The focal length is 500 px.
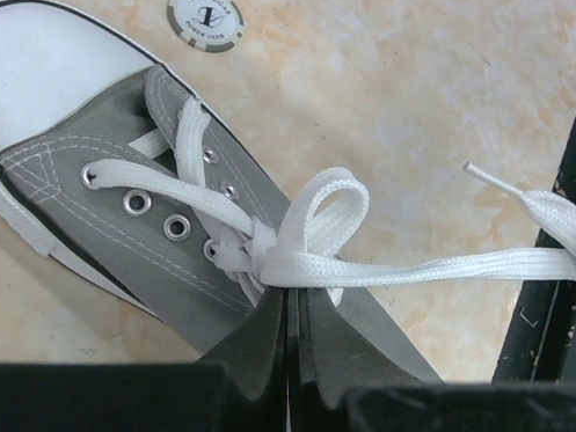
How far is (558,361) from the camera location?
291mm

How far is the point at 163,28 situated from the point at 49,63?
0.290 feet

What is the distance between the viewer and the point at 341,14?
30.6cm

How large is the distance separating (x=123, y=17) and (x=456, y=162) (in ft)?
0.669

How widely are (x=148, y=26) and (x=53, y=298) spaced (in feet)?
0.455

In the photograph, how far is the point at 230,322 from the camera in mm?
174

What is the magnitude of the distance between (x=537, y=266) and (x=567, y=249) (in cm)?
1.2

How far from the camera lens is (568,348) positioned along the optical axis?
0.962ft

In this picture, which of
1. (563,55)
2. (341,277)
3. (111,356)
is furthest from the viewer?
(563,55)

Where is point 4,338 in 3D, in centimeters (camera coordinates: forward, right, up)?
(18.3, -10.3, -4.5)

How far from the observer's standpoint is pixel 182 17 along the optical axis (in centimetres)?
25.4

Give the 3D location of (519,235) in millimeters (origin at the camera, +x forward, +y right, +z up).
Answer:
(310, 145, -12)

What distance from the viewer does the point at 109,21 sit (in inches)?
9.48

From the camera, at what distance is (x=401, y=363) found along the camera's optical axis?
19.0 cm

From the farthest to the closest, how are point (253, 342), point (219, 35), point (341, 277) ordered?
1. point (219, 35)
2. point (341, 277)
3. point (253, 342)

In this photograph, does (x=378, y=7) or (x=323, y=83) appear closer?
(x=323, y=83)

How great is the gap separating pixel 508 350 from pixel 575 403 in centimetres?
29.3

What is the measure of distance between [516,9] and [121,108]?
33.8 cm

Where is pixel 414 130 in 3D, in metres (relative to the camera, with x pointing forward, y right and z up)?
(0.301, 0.076, 0.052)

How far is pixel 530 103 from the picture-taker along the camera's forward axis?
1.172ft

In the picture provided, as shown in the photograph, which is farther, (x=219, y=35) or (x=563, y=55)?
(x=563, y=55)

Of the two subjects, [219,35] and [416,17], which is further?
[416,17]

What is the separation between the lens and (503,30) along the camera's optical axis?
0.372m
